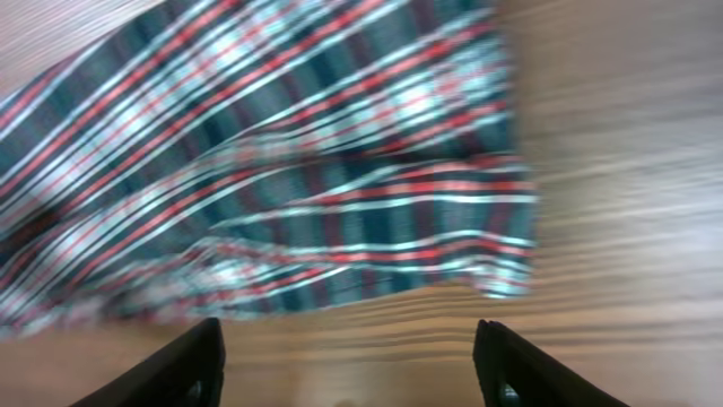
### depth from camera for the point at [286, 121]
From the viewpoint of this photo, the point at [286, 121] is 23.0 cm away.

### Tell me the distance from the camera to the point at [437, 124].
From where the picture was taken, the point at [437, 124] is about 20.4 cm away.

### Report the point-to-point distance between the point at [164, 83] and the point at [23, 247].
In the real scene, the point at [164, 83] and the point at [23, 247] are separated by 24.6 cm, point to point.

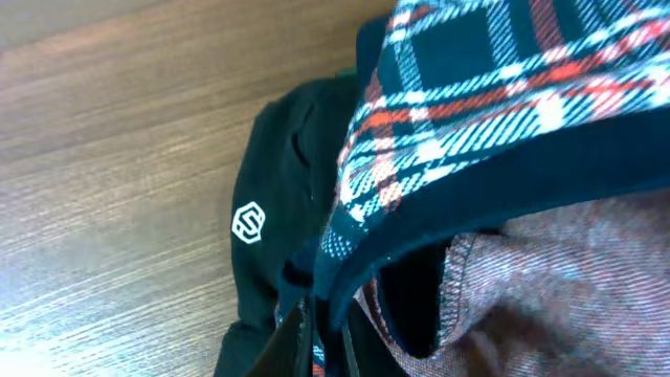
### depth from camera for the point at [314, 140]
From the viewpoint of this photo, the point at [314, 140] is 15.2 cm away.

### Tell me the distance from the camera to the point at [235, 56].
From where the picture was taken, the point at [235, 56] is about 27.0 cm away.

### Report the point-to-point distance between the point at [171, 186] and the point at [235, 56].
In the real scene, the point at [171, 186] and the point at [235, 56] are separated by 11.7 cm, point to point.

